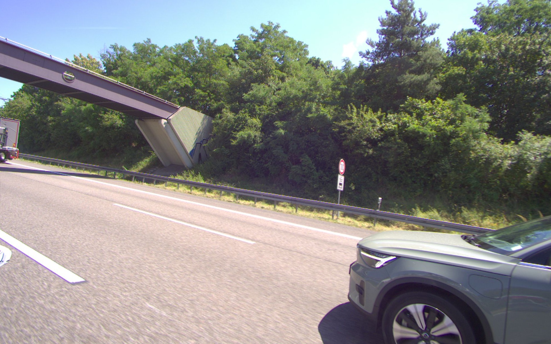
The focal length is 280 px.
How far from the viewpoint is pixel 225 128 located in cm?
2464

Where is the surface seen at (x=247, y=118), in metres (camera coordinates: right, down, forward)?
(-2.38, -4.74, 22.85)

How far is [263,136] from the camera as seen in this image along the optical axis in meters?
22.2

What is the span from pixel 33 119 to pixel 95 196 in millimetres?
42699

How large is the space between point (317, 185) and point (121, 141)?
2633 centimetres

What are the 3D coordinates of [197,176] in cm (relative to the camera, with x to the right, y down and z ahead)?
(-679, -29, 2409)

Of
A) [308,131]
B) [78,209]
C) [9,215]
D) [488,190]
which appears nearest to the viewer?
[9,215]

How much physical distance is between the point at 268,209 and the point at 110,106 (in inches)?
631

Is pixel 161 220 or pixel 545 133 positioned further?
pixel 545 133

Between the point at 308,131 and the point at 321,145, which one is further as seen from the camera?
the point at 308,131

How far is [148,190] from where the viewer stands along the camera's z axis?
16.8m

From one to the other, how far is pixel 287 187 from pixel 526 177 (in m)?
12.8

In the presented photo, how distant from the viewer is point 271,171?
67.8 feet

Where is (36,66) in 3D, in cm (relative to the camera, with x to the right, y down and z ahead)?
(-1369, -623, 1615)

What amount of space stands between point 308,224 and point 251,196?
5536 mm

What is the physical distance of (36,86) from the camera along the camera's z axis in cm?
1870

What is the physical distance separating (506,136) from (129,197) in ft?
71.2

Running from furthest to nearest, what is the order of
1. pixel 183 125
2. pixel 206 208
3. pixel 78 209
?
1. pixel 183 125
2. pixel 206 208
3. pixel 78 209

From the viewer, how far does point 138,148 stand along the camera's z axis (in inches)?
1379

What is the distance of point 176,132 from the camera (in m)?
24.3

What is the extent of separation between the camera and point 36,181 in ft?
45.5

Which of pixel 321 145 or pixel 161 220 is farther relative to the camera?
pixel 321 145

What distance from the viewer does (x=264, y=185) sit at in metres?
20.6
